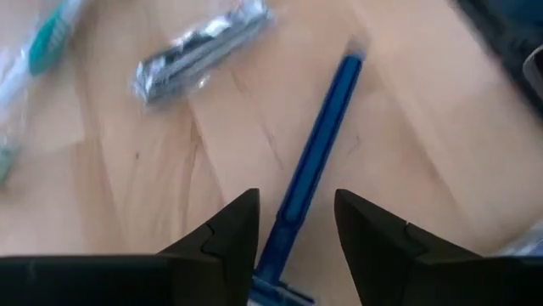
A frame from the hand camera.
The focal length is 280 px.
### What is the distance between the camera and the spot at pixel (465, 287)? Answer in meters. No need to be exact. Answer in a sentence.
The camera sees the spot at pixel (465, 287) at a depth of 0.04 m.

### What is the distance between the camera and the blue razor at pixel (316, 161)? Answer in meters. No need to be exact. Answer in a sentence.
The camera sees the blue razor at pixel (316, 161) at a depth of 0.11 m.

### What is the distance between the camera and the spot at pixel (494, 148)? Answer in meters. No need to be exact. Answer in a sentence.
The camera sees the spot at pixel (494, 148) at a depth of 0.12 m.

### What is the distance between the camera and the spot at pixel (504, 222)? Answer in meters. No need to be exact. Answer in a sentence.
The camera sees the spot at pixel (504, 222) at a depth of 0.11 m.

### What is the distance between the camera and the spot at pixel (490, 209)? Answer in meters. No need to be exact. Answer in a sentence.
The camera sees the spot at pixel (490, 209) at a depth of 0.12 m.

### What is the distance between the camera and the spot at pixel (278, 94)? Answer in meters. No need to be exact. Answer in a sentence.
The camera sees the spot at pixel (278, 94) at a depth of 0.13 m.

